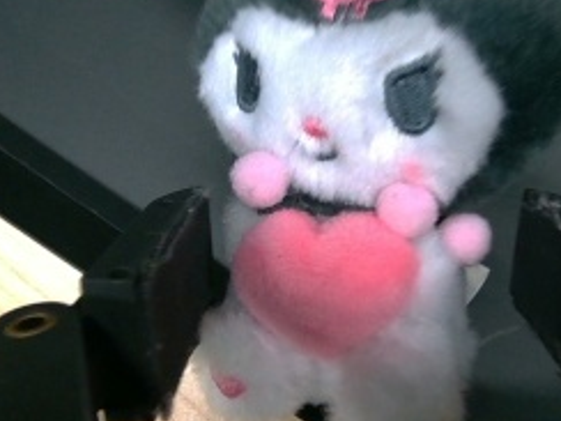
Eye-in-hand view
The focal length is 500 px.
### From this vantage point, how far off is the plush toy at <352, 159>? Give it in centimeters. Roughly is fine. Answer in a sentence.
The distance from the camera to the plush toy at <352, 159> is 8 cm.

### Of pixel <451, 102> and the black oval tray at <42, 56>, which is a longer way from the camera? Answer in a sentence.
Between pixel <451, 102> and the black oval tray at <42, 56>, the more distant from the lens is the black oval tray at <42, 56>.

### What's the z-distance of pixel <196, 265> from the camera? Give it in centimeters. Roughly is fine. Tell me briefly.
Pixel <196, 265> lies at roughly 9 cm from the camera.

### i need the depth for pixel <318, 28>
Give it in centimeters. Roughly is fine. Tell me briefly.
Pixel <318, 28> sits 8 cm from the camera.

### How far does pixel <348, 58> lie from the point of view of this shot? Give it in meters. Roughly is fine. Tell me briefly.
The distance between the lens and pixel <348, 58> is 0.08 m.

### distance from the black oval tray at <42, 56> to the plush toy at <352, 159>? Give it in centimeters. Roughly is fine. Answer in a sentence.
A straight line from the black oval tray at <42, 56> to the plush toy at <352, 159> would be 10 cm long.

